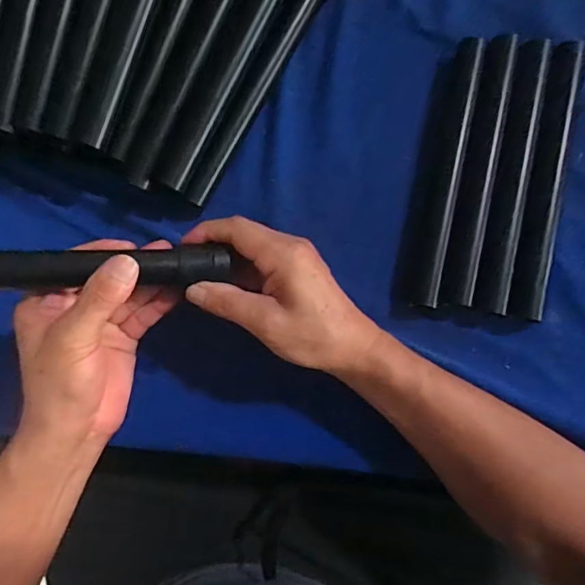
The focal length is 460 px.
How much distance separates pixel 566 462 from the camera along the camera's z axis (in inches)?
11.15

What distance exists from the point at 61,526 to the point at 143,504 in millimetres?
188

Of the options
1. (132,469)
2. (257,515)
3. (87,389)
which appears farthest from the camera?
(132,469)

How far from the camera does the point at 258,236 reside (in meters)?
0.30

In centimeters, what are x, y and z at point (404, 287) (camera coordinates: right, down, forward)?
(8.9, -0.4, 36.4)

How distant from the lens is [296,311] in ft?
0.96

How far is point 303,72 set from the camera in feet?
1.29

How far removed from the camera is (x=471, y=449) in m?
0.30

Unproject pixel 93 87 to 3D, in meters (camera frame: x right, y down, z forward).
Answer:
(-0.153, -0.158, 0.355)

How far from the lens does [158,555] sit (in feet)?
1.52

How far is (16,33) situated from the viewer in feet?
1.19

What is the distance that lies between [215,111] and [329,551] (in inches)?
15.46

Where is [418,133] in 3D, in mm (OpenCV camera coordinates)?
(104, -131, 380)

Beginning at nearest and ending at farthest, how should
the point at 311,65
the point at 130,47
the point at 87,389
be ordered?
the point at 87,389, the point at 130,47, the point at 311,65

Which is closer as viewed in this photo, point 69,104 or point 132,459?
point 69,104

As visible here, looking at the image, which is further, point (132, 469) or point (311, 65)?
point (132, 469)

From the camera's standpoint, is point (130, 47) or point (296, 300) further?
point (130, 47)

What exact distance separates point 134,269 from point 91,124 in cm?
14.3

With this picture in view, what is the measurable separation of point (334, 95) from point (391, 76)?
0.05 meters

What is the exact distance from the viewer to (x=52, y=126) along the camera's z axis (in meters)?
0.36

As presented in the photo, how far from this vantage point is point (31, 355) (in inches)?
11.25

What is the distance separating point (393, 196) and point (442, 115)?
77 mm

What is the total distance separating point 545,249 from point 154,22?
35.0 centimetres
